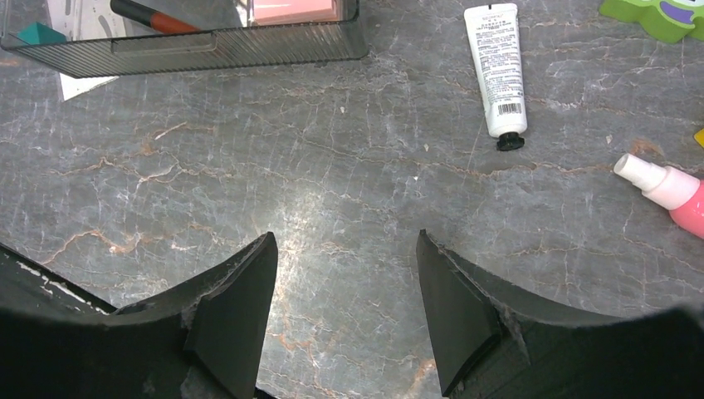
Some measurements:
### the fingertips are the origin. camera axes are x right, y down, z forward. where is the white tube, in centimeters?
(10.7, -15.0, 11.4)

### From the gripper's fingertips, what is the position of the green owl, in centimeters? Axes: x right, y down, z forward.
(20.8, -13.4, 8.2)

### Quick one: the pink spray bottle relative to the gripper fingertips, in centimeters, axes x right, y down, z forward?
(19.3, -2.4, 6.1)

